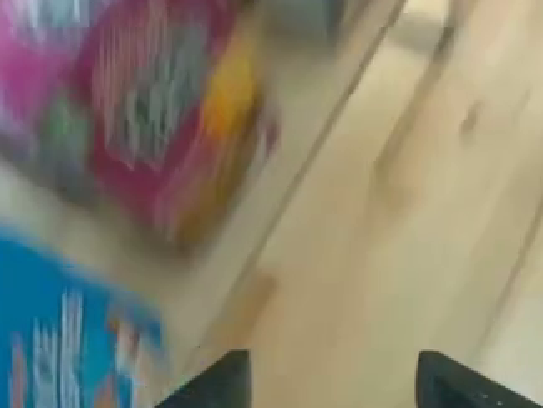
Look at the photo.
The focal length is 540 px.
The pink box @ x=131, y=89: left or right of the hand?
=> left
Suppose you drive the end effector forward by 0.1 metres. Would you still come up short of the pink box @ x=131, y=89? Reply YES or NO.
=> NO
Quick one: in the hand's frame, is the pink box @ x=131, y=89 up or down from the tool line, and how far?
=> 0.054 metres up
